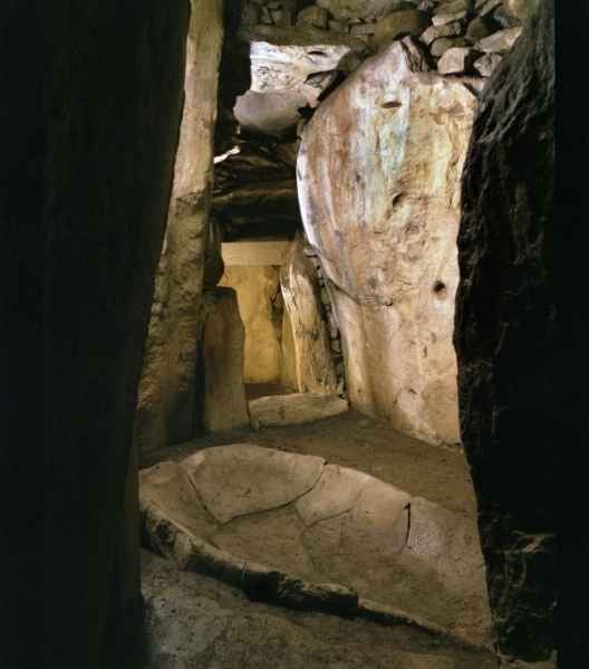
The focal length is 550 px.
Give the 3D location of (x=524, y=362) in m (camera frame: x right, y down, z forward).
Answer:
(0.44, 0.05, 1.06)

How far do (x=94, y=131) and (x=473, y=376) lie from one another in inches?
35.6

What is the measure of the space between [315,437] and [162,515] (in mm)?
1866

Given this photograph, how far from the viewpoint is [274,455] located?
136 inches

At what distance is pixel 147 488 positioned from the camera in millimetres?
2775

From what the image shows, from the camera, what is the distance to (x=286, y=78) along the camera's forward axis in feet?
13.9

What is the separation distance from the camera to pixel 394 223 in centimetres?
386

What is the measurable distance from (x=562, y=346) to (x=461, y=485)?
236cm

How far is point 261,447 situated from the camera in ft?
11.7

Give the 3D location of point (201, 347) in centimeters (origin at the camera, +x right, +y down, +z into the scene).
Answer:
(-65, 9, 383)

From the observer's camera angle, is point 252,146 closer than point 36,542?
No

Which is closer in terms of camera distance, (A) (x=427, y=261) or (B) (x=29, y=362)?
(B) (x=29, y=362)

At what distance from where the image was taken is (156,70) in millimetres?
1193

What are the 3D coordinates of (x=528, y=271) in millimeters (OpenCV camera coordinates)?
(442, -118, 1042)

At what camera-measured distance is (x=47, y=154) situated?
838mm

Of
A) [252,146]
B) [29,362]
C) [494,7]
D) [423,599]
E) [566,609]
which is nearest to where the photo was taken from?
[29,362]

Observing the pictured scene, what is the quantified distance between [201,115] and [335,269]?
5.46 feet

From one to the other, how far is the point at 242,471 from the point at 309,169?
2.56 meters

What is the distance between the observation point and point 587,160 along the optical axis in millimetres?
935

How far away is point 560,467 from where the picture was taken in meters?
1.01

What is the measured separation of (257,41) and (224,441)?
9.02 feet

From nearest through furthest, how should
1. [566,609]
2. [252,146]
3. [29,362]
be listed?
[29,362] < [566,609] < [252,146]
